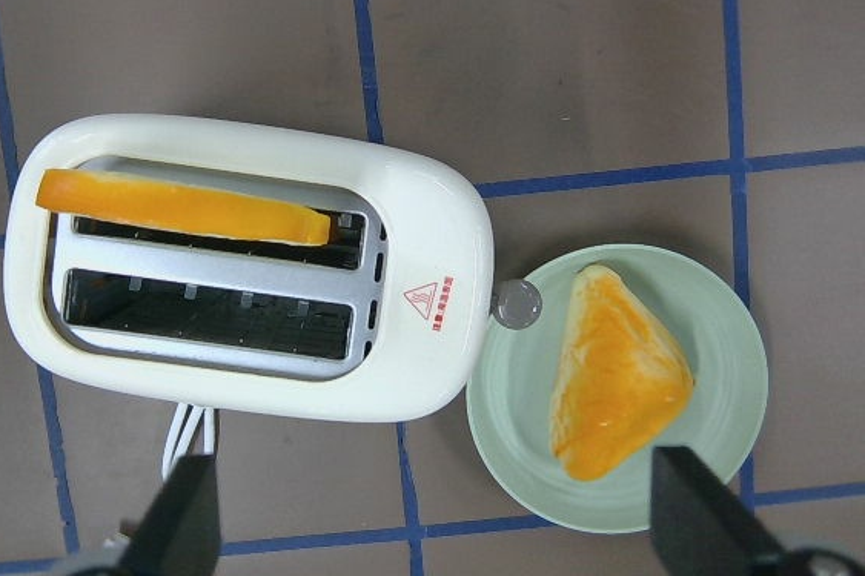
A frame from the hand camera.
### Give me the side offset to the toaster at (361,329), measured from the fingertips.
Left by 0.7 inches.

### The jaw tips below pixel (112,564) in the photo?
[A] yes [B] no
[B]

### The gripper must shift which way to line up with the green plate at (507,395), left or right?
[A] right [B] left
[A]

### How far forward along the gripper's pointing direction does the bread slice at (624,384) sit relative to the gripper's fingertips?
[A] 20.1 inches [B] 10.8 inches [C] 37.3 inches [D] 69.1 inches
[B]

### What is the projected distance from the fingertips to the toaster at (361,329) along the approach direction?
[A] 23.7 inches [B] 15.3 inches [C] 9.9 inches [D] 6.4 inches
[D]

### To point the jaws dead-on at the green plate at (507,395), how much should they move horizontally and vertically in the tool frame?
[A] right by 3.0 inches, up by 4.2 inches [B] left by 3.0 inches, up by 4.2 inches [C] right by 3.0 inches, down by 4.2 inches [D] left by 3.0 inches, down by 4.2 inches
[C]

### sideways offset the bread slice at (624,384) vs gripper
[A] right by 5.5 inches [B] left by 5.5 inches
[A]

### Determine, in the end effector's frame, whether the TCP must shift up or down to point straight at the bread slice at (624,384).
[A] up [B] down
[B]

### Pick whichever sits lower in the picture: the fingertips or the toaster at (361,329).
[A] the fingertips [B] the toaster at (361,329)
[A]

